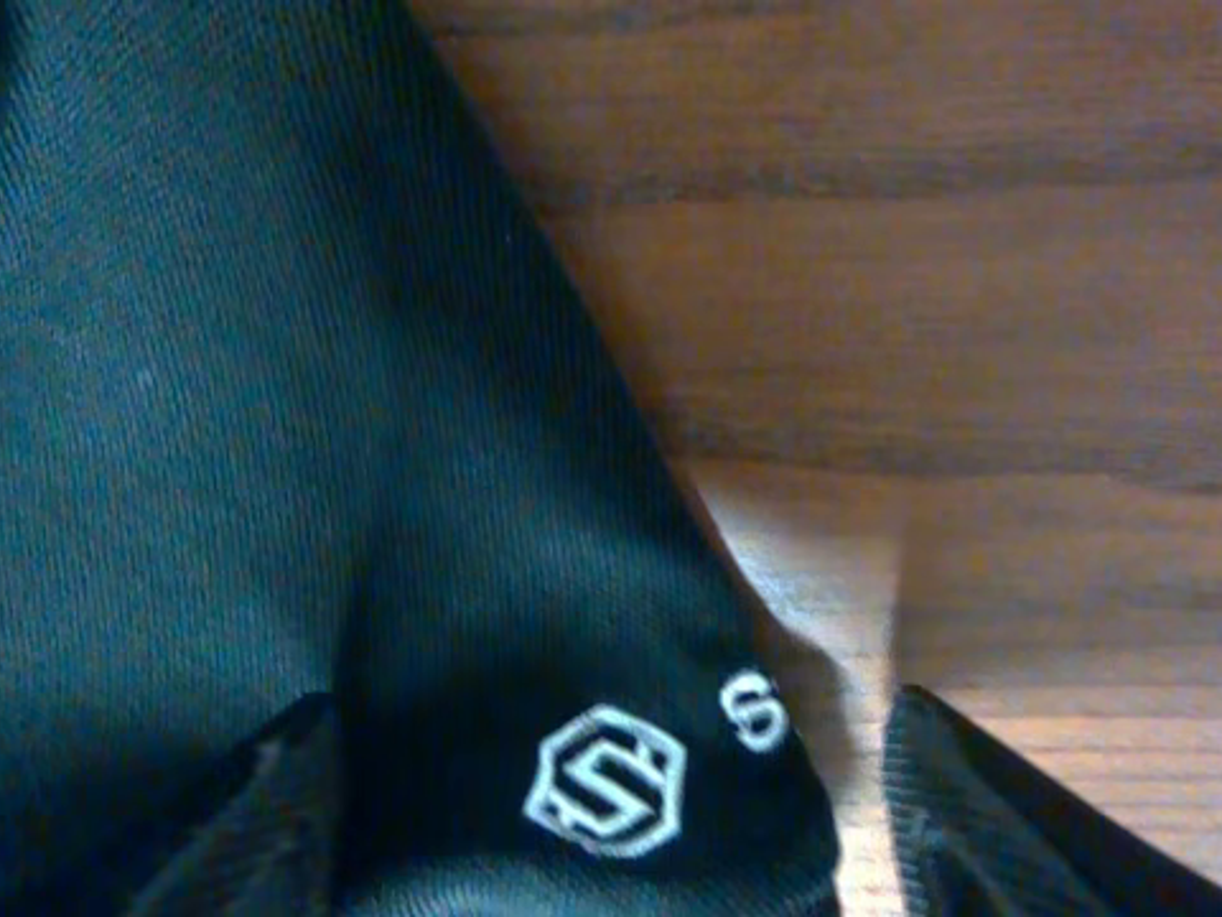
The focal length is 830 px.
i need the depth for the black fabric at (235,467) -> 93 millimeters
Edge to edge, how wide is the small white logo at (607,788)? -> 18 millimeters
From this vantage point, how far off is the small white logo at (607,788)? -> 96 millimeters
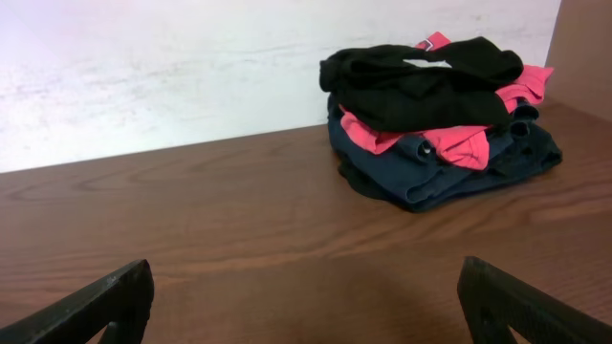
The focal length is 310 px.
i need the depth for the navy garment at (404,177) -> 346 millimeters
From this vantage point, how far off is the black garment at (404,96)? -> 340 millimeters
